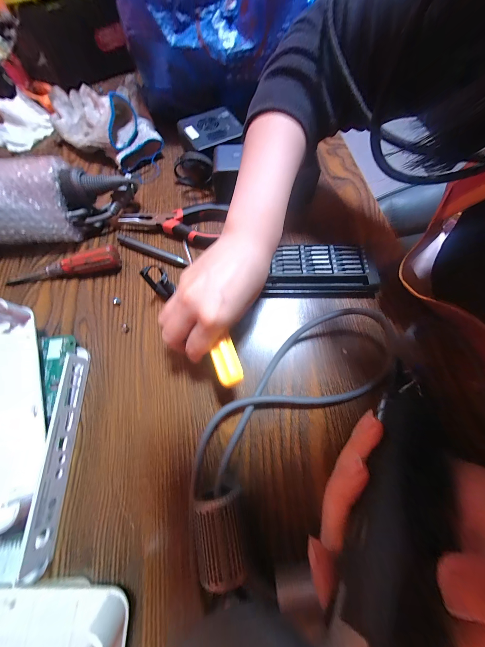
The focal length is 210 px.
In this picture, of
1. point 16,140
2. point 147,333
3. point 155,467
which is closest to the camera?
point 155,467

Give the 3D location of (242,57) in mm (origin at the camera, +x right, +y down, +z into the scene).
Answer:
(0, -339, 265)

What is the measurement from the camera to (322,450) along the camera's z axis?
185 mm

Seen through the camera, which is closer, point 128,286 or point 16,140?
point 128,286

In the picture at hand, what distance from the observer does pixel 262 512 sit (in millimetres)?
162

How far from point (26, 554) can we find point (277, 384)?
0.220 meters

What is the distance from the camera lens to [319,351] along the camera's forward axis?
219mm

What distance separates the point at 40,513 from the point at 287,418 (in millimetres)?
204

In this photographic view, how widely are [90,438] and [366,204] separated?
16.80 inches

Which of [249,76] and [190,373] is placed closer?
[190,373]

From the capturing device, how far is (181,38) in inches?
10.17

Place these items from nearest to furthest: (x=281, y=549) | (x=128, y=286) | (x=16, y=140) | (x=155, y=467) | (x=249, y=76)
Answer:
(x=281, y=549), (x=155, y=467), (x=128, y=286), (x=249, y=76), (x=16, y=140)

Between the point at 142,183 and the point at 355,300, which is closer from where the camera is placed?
the point at 355,300

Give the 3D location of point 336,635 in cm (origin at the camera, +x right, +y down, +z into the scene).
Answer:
(2.9, 9.7, 6.4)

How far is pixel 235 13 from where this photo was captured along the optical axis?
0.820 feet

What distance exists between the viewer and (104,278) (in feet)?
0.832

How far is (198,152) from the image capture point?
0.267 metres

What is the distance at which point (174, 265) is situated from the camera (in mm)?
258

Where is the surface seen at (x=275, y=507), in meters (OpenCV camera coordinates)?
(0.026, 0.146, 0.164)

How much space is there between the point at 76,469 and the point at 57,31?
0.666m

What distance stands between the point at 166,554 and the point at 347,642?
148 millimetres

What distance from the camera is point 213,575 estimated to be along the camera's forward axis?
13.0 centimetres

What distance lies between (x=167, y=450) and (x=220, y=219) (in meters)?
0.275
